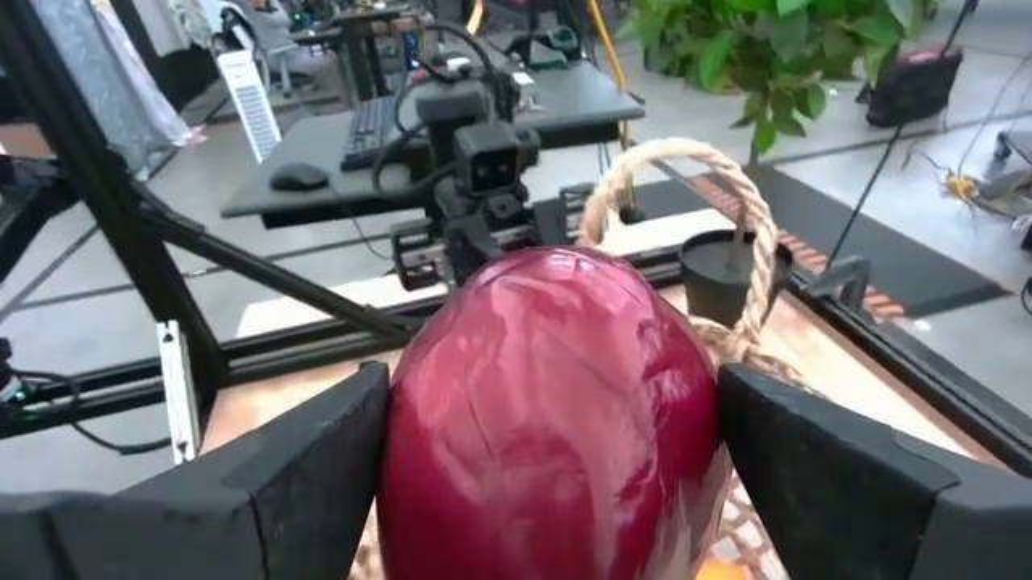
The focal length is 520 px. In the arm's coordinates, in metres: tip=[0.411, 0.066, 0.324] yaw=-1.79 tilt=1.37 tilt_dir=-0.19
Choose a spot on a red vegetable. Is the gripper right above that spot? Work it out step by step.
Red vegetable: pixel (549, 401)
Going straight down, the gripper lands at: (565, 382)
Gap right in the picture ≈ -0.003 m
Gap up in the picture ≈ -0.022 m
Picture right, in the arm's axes = (cos(yaw), sin(yaw)) = (cos(-1.79), sin(-1.79)) = (-0.217, -0.976)
Picture up, in the arm's axes = (-sin(yaw), cos(yaw)) = (0.976, -0.217)
Move = gap right · picture right + gap up · picture up = -0.003 · (-0.217, -0.976) + (-0.022) · (0.976, -0.217) = (-0.021, 0.008) m
Target = tip + move = (0.411, 0.066) + (-0.021, 0.008) = (0.390, 0.074) m
Length of the move = √((-0.021)² + 0.008²) = 0.022 m
Lined up (within 0.02 m)? 0.022 ≥ 0.02, so no
